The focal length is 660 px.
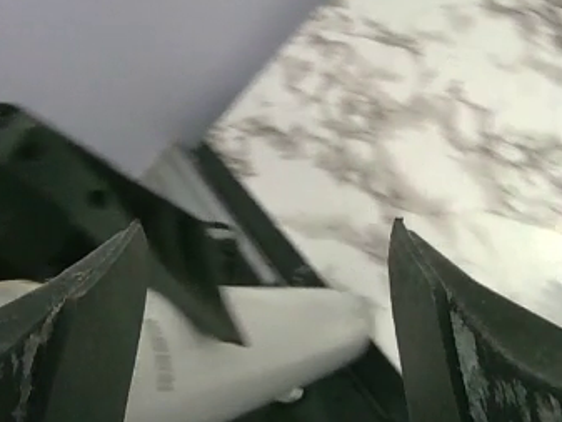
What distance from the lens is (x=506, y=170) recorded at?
53.8 cm

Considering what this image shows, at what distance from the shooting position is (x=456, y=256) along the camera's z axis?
21.09 inches

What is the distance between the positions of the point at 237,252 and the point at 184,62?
254 millimetres

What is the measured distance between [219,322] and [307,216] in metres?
0.400

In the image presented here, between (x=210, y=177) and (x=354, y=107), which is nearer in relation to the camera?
(x=354, y=107)

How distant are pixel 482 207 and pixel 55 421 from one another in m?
0.487

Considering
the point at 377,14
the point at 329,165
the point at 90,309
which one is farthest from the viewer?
the point at 377,14

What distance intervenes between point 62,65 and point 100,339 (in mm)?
666

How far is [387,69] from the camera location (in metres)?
0.667

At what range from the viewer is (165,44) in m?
0.757

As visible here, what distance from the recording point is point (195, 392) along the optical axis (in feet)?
0.848

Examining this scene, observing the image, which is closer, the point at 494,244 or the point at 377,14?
the point at 494,244

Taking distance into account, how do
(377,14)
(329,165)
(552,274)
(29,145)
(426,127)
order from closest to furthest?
1. (29,145)
2. (552,274)
3. (426,127)
4. (329,165)
5. (377,14)

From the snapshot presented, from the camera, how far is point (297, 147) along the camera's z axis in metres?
0.701

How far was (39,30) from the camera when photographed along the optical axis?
68.5 cm

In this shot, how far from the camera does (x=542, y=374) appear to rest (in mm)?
71

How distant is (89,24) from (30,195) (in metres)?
0.485

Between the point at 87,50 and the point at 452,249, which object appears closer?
the point at 452,249

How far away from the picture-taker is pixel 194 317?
25.9 centimetres

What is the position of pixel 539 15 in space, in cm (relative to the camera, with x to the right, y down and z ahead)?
(23.5, -17.7, 57.8)

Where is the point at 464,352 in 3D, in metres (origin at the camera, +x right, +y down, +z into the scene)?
(0.024, 0.019, 0.087)

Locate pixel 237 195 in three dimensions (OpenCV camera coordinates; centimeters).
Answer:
(-4.8, -1.7, 72.8)

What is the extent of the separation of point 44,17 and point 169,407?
21.96 inches
